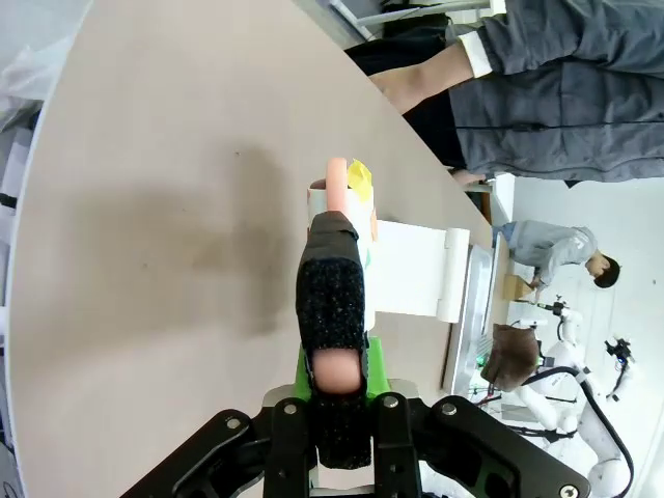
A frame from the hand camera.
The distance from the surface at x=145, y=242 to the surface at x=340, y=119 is 9 inches.
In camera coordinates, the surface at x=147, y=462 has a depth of 8 inches.
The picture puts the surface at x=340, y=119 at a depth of 13 inches.
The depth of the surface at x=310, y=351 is 4 inches.
